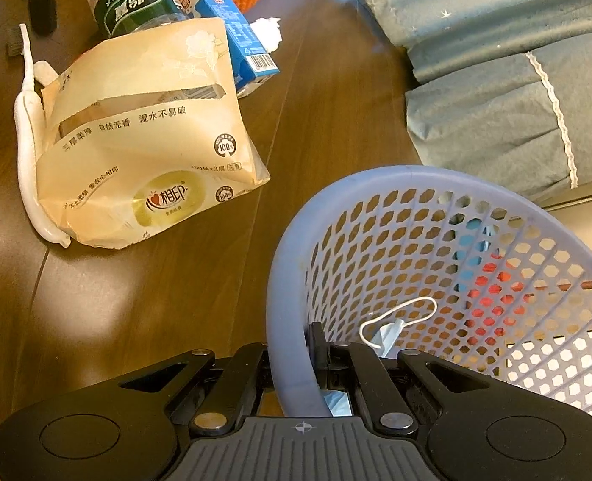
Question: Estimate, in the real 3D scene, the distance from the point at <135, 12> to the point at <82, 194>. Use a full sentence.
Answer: From the point at <135, 12> to the point at <82, 194> it is 13.6 cm.

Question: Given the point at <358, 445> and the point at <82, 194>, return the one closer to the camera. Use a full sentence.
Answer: Of the point at <358, 445> and the point at <82, 194>, the camera is closer to the point at <358, 445>.

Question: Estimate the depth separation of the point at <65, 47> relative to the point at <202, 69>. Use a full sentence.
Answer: Compared with the point at <202, 69>, the point at <65, 47> is farther from the lens by 3.0 cm.

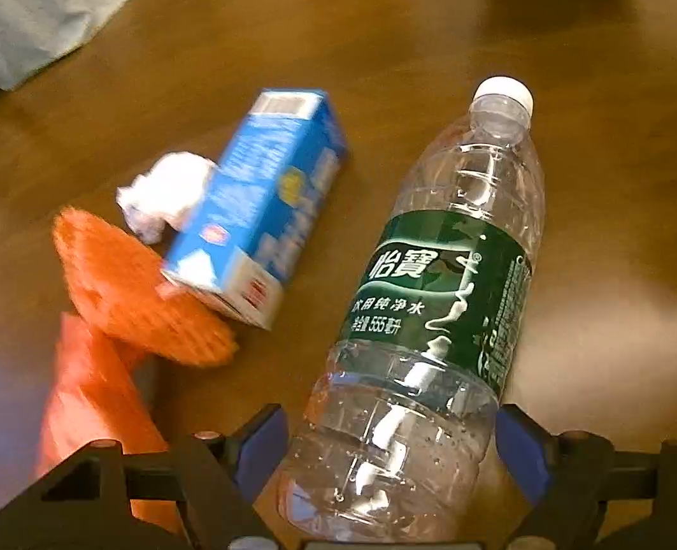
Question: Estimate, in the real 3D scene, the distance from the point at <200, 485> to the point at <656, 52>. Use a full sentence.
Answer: From the point at <200, 485> to the point at <656, 52> it is 37.0 cm.

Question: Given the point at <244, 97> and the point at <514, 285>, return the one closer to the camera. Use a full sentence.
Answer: Of the point at <244, 97> and the point at <514, 285>, the camera is closer to the point at <514, 285>.

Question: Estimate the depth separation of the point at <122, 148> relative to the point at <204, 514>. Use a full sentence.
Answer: Compared with the point at <204, 514>, the point at <122, 148> is farther from the lens by 29.9 cm.

